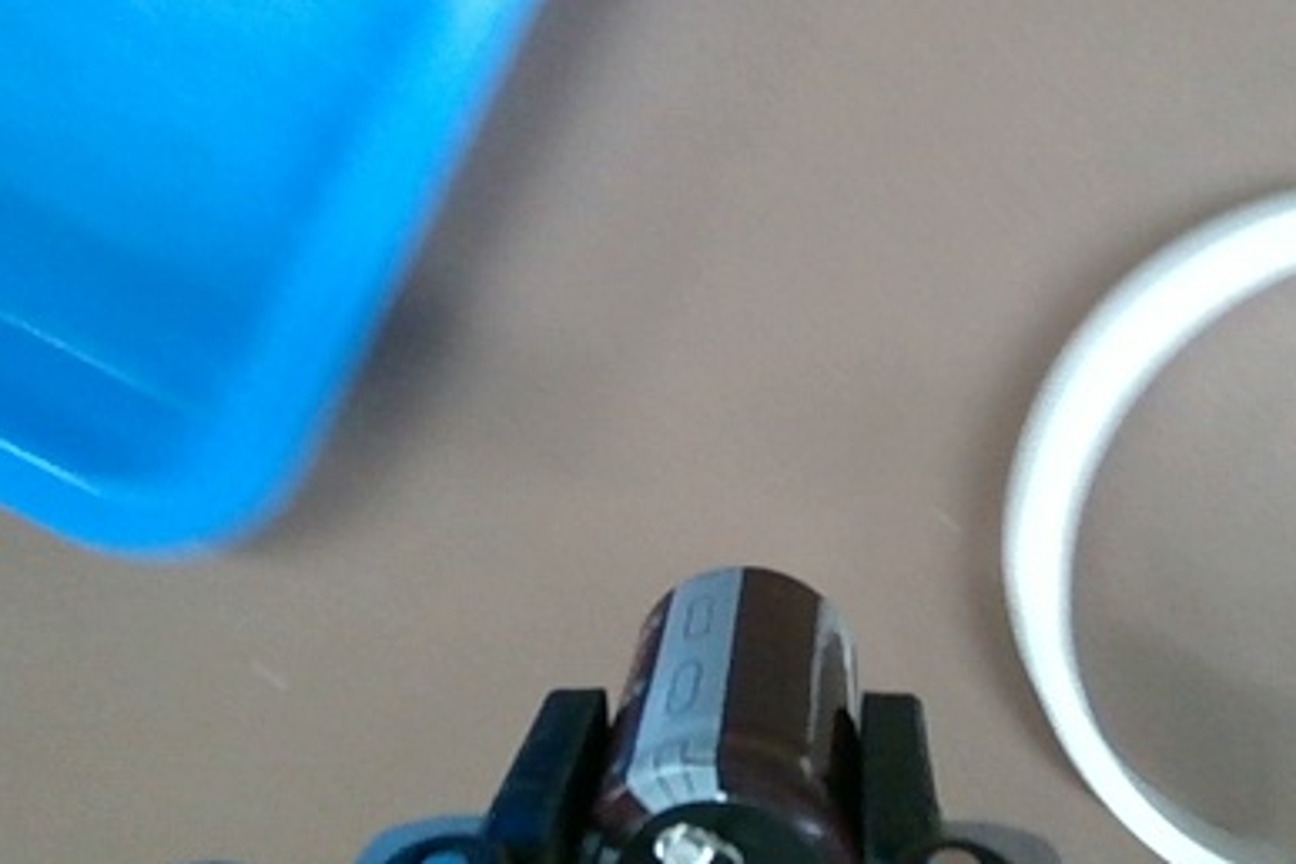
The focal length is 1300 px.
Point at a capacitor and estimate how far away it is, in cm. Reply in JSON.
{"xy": [718, 775], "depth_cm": 12.5}
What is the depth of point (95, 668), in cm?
29.6
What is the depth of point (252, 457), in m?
0.259
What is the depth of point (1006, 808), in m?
0.305
